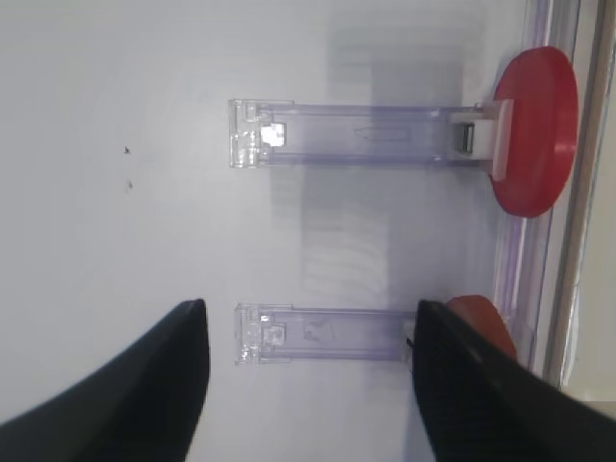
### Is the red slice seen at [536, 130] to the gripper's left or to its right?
right

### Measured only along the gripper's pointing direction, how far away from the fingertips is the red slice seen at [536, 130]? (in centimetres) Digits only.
10.2

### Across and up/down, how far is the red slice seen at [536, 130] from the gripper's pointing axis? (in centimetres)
right 9.9 and up 2.7

